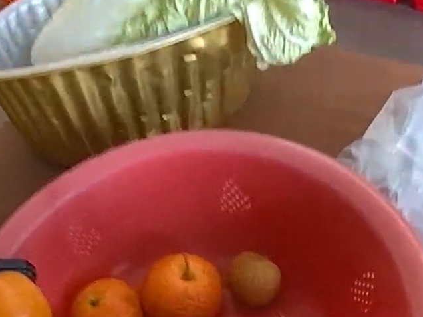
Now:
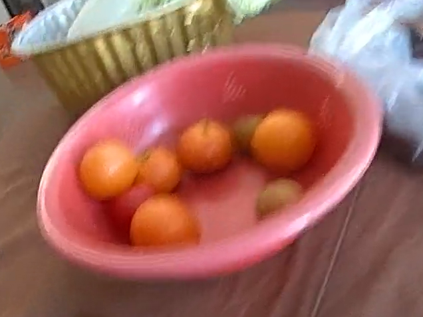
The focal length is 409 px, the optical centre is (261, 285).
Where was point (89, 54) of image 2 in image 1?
[43, 92]
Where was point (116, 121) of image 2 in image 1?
[63, 220]
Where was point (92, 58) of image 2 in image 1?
[48, 97]
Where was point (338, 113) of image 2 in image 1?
[386, 311]
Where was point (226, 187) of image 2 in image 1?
out of view
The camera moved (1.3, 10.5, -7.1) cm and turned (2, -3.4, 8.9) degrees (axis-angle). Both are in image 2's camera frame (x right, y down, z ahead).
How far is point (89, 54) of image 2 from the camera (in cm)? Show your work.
Same point in image 1: (43, 92)
Lens distortion: too large to triangulate
Depth by eye: about 27.5 cm
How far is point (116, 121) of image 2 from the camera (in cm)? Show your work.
Same point in image 1: (63, 220)
Lens distortion: too large to triangulate
Depth by eye: about 25.4 cm
